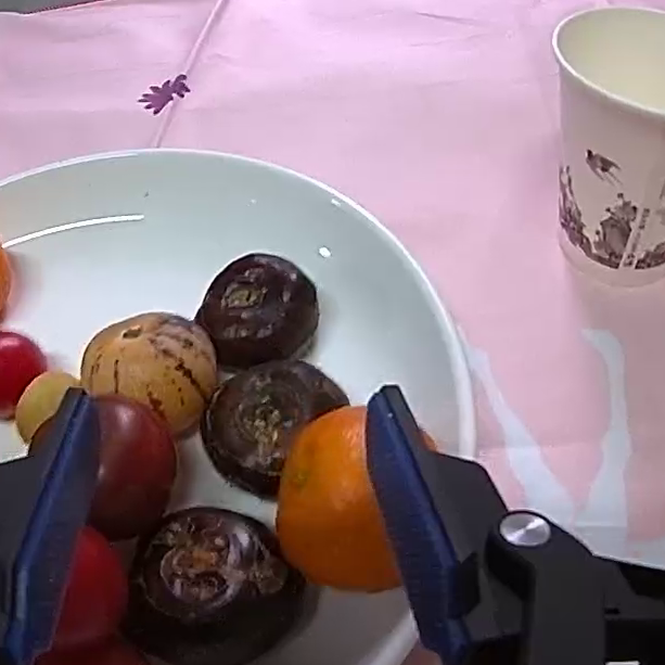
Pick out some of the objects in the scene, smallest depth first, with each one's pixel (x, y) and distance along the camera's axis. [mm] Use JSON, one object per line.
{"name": "red tomato", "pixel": [93, 605], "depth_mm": 128}
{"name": "orange fruit", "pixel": [330, 526], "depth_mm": 136}
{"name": "brown round fruit", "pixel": [251, 425], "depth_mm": 180}
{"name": "brown round fruit", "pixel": [166, 362], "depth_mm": 186}
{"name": "brown round fruit", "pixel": [259, 308], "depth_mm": 213}

